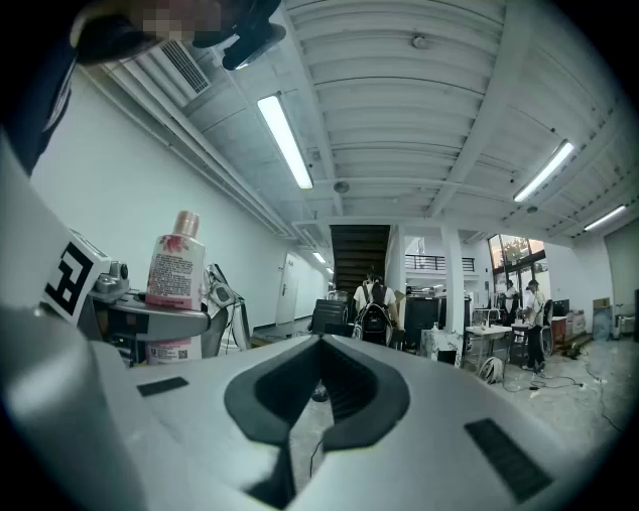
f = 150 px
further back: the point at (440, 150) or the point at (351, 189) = point at (351, 189)
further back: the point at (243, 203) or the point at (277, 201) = point at (277, 201)
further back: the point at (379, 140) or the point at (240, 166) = point at (240, 166)
